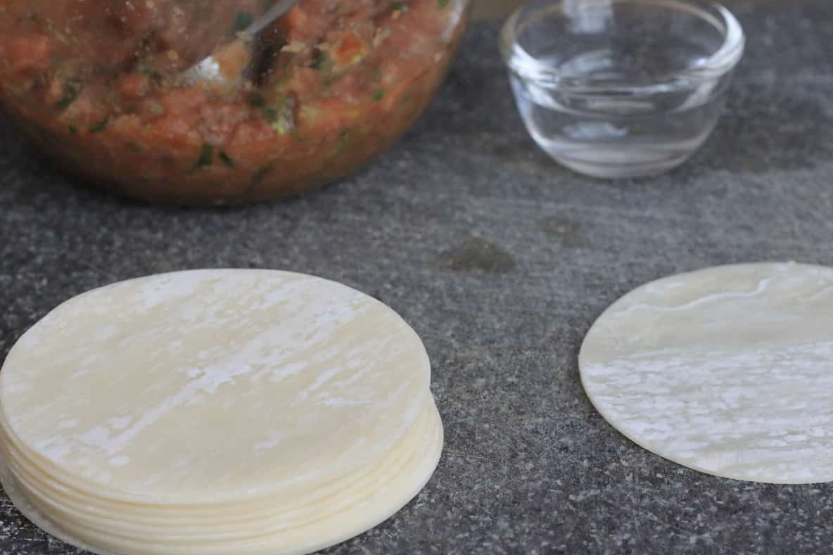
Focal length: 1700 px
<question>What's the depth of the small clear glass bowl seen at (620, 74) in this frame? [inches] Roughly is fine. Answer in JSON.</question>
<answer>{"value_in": 21}</answer>
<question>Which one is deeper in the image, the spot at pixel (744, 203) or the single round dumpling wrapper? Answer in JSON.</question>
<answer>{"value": "spot at pixel (744, 203)"}</answer>
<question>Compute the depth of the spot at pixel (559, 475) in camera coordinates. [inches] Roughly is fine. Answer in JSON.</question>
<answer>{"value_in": 16}</answer>
